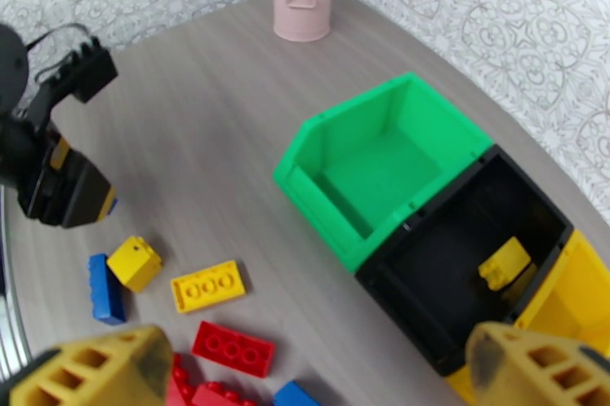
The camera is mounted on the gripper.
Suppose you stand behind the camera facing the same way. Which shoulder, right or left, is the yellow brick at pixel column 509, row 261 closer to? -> right
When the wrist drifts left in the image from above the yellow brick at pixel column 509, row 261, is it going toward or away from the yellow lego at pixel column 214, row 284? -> toward
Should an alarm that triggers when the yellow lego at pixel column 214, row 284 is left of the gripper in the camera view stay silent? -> no
